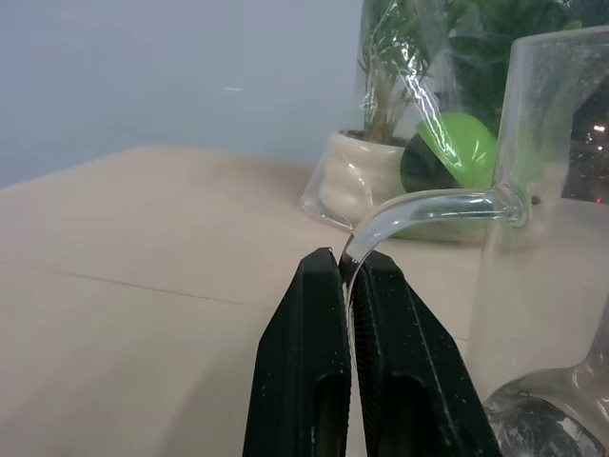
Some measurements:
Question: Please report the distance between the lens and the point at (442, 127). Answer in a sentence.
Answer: The distance from the camera to the point at (442, 127) is 9.6 in.

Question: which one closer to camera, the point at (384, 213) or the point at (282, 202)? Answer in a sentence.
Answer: In the comparison between the point at (384, 213) and the point at (282, 202), the closer to the camera is the point at (384, 213).

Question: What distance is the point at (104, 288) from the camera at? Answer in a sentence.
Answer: In camera coordinates, the point at (104, 288) has a depth of 7.8 in.

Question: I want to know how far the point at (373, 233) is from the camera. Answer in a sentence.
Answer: In this image, the depth of the point at (373, 233) is roughly 3.2 in.

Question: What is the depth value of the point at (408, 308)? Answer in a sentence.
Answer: Along the camera's viewing axis, the point at (408, 308) is 2.7 in out.

